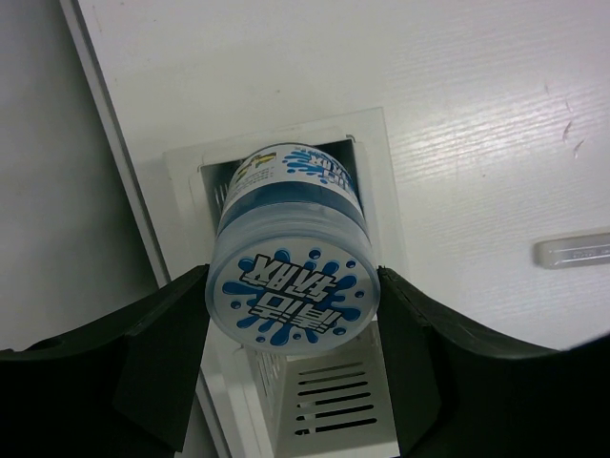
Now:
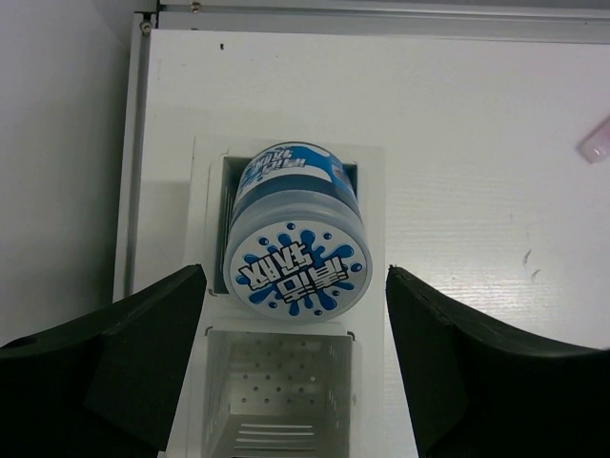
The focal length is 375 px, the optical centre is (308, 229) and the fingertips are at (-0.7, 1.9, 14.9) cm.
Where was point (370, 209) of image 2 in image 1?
[374, 176]
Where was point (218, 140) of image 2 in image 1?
[190, 151]
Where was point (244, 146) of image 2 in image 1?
[219, 150]
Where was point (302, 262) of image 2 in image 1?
[292, 286]
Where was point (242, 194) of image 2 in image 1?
[225, 209]
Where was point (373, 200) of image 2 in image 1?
[375, 167]
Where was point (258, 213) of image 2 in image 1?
[237, 236]
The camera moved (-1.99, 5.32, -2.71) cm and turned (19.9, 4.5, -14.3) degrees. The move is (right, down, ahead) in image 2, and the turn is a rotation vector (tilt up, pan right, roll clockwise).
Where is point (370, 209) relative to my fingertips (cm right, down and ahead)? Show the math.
Match in image 1: (374, 176)
Lens distortion: small
With the camera's turn undone = (374, 176) rotated by (-19.9, -4.5, 14.3) degrees = (340, 321)
Disparity in y = 321 - 209 = 112 px
Pixels from centre = 321 - 229 = 92 px
Depth = (focal length * move down - pixels from centre * move ahead) / disparity = (375 * 5.32 - 92 * (-2.71)) / 112 = (1995 - (-249.32)) / 112 = 2244.32 / 112 = 20.0 cm
Right of the camera = (x - centre x) * depth / focal length = (370 - 308) * 20.0 / 375 = 3.3 cm
Down from the camera = (y - centre y) * depth / focal length = (209 - 229) * 20.0 / 375 = -1.1 cm
Offset = (right, down, depth) - fingertips = (3.3, -1.1, 20.0) - (-0.7, 1.9, 14.9) = (4.0, -3.0, 5.1) cm
Would the fingertips close on that exact spot? no
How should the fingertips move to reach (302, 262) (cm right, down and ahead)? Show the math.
Match in image 1: (292, 286)
Lens distortion: small
With the camera's turn undone = (292, 286) rotated by (-19.9, -4.5, 14.3) degrees = (225, 422)
Disparity in y = 422 - 262 = 160 px
Pixels from centre = 422 - 229 = 193 px
Depth = (focal length * move down - pixels from centre * move ahead) / disparity = (375 * 5.32 - 193 * (-2.71)) / 160 = (1995 - (-523.03)) / 160 = 2518.03 / 160 = 15.7 cm
Right of the camera = (x - centre x) * depth / focal length = (302 - 308) * 15.7 / 375 = -0.3 cm
Down from the camera = (y - centre y) * depth / focal length = (262 - 229) * 15.7 / 375 = 1.4 cm
Offset = (right, down, depth) - fingertips = (-0.3, 1.4, 15.7) - (-0.7, 1.9, 14.9) = (0.4, -0.5, 0.8) cm
Would the fingertips close on that exact spot? maybe
